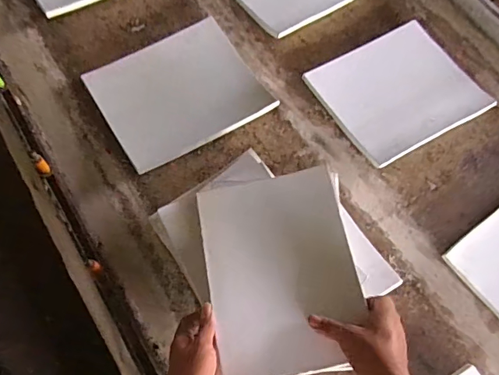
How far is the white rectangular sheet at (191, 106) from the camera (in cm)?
80.0
